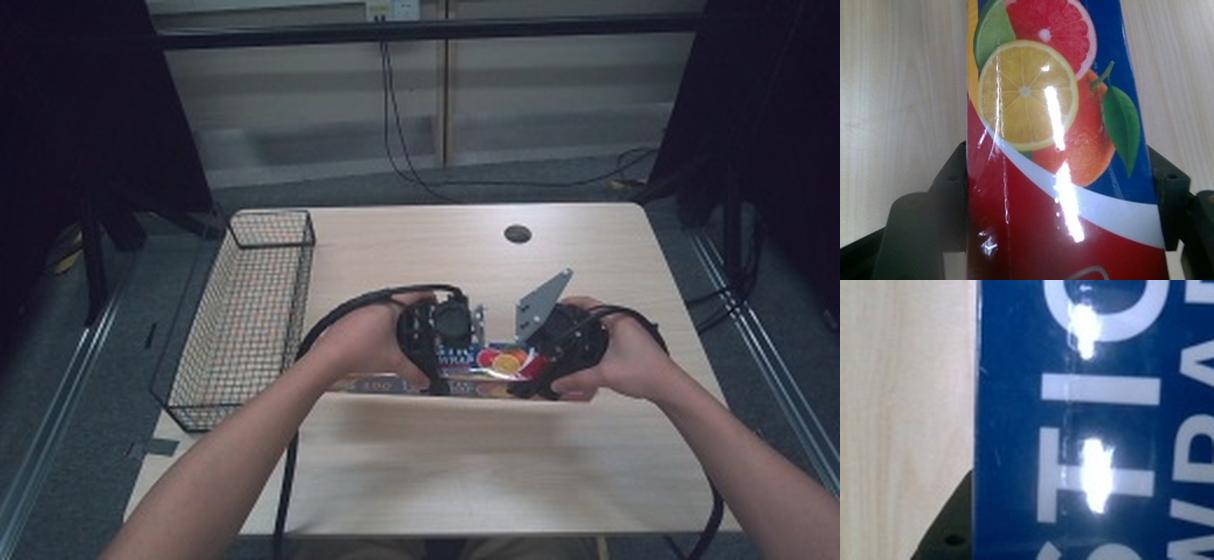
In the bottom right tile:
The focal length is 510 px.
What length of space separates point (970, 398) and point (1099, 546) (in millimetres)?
147

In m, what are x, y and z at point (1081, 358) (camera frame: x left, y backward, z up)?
(-0.007, -0.064, 0.008)

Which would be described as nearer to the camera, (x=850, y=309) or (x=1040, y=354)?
(x=1040, y=354)

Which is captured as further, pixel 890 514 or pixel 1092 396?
pixel 890 514

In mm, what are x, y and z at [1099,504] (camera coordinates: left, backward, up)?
(-9, -65, -11)

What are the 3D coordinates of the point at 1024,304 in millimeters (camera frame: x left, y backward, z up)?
(0, -65, 14)

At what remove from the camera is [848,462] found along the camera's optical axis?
0.713ft

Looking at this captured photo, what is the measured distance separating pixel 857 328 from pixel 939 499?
7.5cm

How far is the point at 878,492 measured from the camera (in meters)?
0.21

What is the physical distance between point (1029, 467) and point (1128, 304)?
2.4cm

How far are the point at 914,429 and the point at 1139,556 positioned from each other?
16.0 centimetres

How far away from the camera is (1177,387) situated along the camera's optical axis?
62 mm

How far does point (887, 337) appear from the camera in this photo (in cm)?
21.3

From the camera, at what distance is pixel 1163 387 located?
6.2 cm

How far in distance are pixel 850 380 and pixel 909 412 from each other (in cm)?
2.7

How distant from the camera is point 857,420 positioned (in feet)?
0.71

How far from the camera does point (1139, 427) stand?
0.06 m

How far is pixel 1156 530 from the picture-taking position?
0.06m

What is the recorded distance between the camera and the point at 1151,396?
0.205 ft
